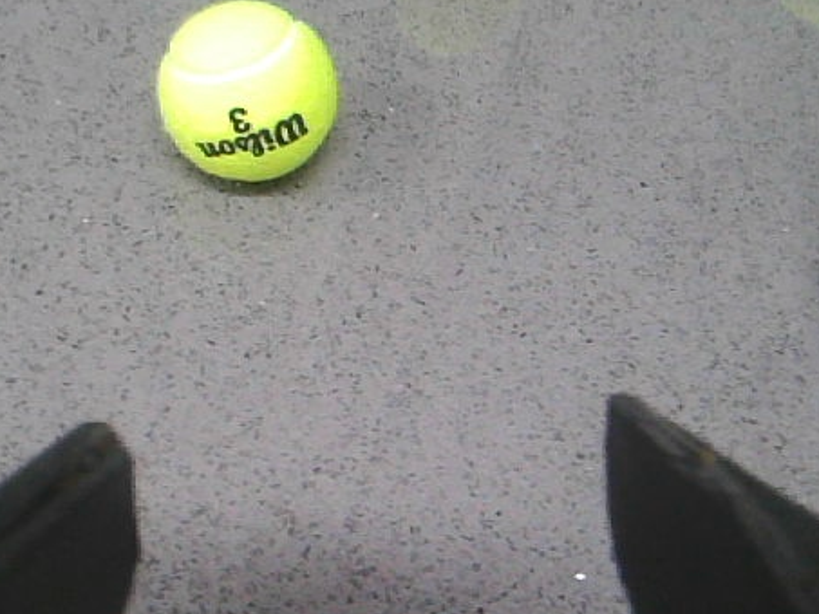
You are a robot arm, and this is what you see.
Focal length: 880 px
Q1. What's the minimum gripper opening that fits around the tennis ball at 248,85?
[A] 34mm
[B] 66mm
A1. [B] 66mm

